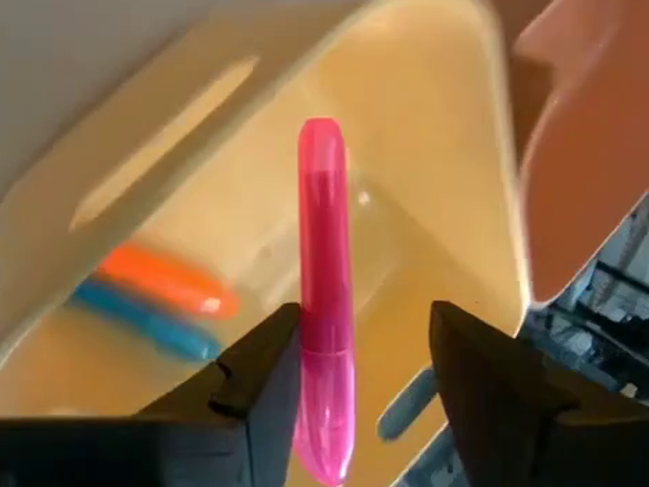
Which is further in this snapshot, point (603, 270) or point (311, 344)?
point (603, 270)

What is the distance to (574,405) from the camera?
0.196 ft

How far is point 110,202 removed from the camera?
0.276 feet

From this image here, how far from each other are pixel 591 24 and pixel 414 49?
8.81 inches

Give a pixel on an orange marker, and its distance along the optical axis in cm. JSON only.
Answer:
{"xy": [160, 281], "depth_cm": 16.5}

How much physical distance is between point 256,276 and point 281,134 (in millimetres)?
65

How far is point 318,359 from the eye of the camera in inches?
3.97

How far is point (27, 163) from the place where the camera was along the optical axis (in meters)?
0.129

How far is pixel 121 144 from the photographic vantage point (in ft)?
0.335

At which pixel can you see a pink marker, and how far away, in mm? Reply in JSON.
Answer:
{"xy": [321, 298], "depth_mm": 100}

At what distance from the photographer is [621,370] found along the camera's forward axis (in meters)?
2.640

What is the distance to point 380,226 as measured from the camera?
9.28 inches

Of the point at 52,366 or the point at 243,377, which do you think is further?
the point at 52,366

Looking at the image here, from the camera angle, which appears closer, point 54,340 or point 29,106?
point 29,106

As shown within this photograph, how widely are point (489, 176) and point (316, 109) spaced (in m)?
0.071

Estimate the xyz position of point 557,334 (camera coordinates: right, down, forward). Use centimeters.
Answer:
(161.0, 62.9, 309.8)

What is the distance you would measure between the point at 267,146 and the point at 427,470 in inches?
116.28

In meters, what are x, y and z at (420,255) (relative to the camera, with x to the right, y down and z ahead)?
(0.052, 0.006, 0.245)

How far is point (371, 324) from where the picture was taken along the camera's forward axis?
0.854 ft
